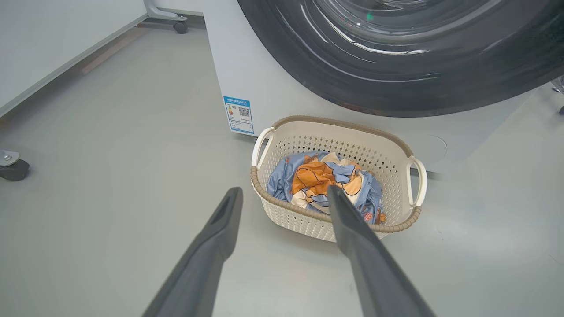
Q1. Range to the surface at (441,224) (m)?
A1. 0.421 m.

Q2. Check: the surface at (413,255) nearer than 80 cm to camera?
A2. Yes.

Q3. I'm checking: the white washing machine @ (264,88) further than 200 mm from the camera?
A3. Yes.

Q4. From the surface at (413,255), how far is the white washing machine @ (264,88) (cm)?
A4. 40.2 cm.

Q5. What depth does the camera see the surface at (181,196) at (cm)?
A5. 42.6 cm.

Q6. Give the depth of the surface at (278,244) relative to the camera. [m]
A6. 0.382 m.

